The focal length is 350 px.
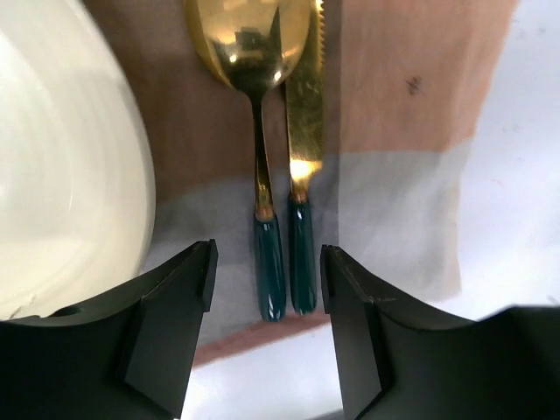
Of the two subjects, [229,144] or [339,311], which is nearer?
[339,311]

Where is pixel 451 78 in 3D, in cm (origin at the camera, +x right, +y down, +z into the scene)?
(6.8, -5.4, 13.6)

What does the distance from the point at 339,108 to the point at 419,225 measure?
0.082m

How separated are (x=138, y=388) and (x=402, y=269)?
6.28 inches

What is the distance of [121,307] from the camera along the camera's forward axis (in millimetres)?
76

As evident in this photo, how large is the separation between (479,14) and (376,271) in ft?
0.423

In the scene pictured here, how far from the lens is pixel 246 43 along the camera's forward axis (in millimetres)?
108

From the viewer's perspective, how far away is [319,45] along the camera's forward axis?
12.1 centimetres

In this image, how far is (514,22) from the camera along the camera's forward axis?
14.4 centimetres

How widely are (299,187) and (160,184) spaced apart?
5.9 centimetres

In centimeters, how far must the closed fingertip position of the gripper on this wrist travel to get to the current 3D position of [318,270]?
4.8

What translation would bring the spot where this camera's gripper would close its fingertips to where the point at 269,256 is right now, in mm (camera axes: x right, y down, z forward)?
(1, 5, 19)

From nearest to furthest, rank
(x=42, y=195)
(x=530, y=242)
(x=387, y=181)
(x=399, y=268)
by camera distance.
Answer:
(x=42, y=195)
(x=387, y=181)
(x=399, y=268)
(x=530, y=242)

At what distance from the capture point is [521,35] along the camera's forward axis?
5.86 inches

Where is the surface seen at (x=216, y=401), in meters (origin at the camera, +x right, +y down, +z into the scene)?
(-0.048, 0.143, 0.260)

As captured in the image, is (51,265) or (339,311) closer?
(339,311)

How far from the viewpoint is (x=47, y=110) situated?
11.2 cm

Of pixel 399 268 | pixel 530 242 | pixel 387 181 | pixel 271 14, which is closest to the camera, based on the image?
pixel 271 14

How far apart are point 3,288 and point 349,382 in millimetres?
149

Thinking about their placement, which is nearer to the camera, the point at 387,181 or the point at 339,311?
the point at 339,311

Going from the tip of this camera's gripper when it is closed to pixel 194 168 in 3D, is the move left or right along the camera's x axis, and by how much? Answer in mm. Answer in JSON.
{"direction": "left", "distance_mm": 28}

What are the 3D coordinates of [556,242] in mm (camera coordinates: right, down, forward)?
(205, 22, 252)

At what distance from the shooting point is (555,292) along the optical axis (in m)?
0.299

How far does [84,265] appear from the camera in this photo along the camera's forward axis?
5.68 inches

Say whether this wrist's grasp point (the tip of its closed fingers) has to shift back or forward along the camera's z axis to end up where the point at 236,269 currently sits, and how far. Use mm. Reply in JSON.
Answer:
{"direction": "forward", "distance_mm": 25}

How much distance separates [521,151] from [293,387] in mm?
233

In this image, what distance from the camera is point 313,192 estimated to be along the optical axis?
0.156m
